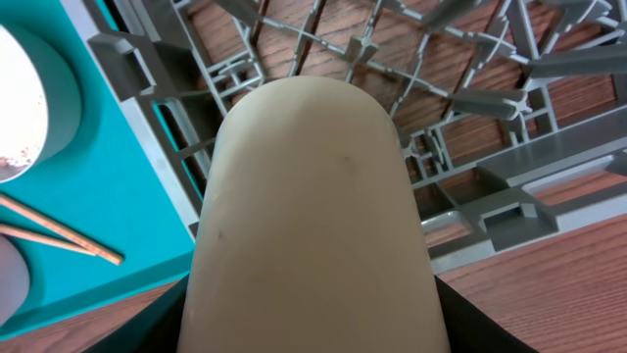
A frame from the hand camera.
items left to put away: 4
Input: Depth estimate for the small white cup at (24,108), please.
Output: around 0.237 meters
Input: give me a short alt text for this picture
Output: beige cup held over a grey rack
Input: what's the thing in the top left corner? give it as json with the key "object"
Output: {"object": "white cup"}
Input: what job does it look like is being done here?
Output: it looks like dishes are being moved between a tray and a dish rack.
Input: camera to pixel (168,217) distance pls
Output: around 0.271 meters
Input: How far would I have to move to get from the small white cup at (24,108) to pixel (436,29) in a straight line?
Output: around 0.300 meters
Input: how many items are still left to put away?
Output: there are 4 items left to put away.
